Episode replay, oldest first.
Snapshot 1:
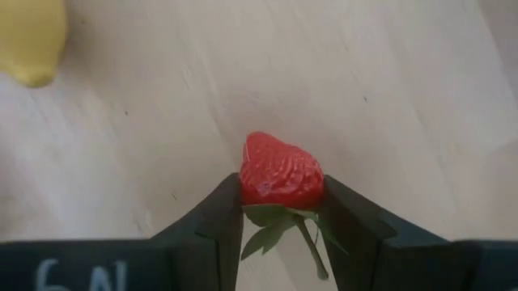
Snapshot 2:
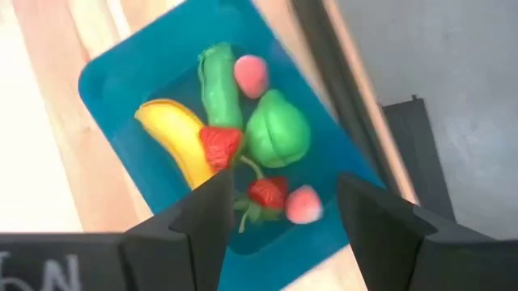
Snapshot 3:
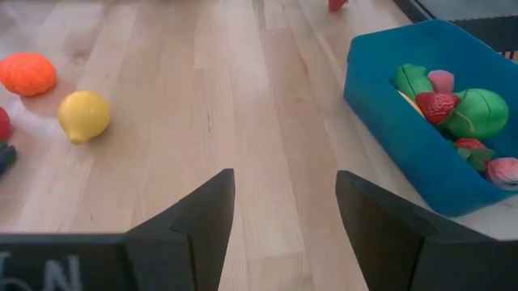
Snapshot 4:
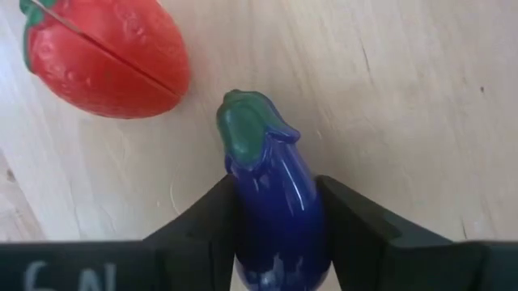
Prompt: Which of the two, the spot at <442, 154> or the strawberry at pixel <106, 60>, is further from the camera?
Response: the spot at <442, 154>

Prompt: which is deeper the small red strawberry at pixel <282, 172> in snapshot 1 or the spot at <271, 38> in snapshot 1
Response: the spot at <271, 38> in snapshot 1

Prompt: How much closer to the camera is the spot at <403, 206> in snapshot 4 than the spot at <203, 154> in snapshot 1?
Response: 1.5 in

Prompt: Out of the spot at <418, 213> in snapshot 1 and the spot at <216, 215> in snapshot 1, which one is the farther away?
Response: the spot at <418, 213> in snapshot 1

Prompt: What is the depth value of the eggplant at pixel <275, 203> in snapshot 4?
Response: 3.1 in

